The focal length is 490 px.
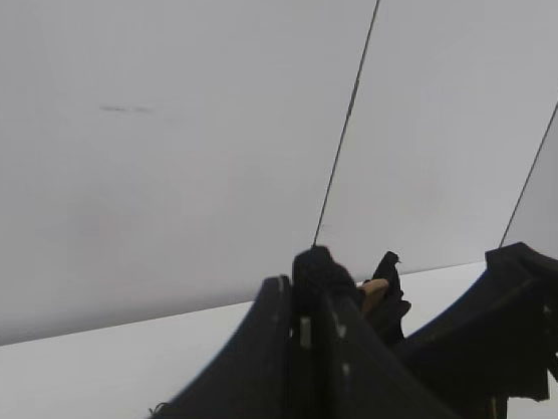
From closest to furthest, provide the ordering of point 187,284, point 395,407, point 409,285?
point 395,407, point 187,284, point 409,285

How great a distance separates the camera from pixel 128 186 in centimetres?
46.8

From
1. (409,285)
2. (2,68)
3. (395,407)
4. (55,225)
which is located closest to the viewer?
(395,407)

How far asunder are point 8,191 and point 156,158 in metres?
0.12

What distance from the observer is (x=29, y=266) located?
461 mm

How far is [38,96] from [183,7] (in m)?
0.14

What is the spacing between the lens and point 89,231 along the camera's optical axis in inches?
18.58

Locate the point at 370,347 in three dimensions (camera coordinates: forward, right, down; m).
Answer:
(0.087, 0.016, 0.024)

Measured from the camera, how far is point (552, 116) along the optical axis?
71.3 centimetres

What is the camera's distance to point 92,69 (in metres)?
0.40

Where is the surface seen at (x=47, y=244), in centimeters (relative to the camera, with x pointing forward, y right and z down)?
(45.9, -20.9, 3.1)

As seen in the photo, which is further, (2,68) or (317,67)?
(317,67)

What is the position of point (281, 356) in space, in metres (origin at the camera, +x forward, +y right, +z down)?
(0.085, 0.000, 0.025)

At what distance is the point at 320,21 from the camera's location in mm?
473

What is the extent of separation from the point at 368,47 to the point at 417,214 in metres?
0.27

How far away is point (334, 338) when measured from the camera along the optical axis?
90 millimetres

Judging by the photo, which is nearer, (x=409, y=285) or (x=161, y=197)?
(x=161, y=197)

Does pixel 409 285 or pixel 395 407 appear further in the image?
pixel 409 285

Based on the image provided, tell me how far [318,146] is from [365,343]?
0.47 m

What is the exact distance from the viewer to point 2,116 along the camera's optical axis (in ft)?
1.28

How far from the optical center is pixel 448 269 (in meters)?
0.77

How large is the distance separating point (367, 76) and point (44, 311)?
0.41 meters

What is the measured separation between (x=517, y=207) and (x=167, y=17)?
0.63 meters
